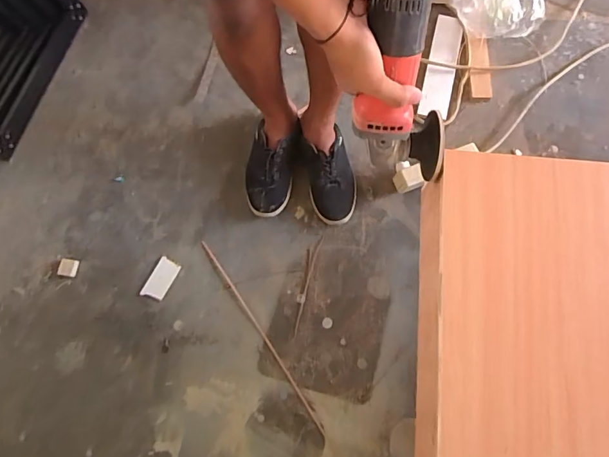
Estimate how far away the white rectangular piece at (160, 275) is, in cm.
94.2
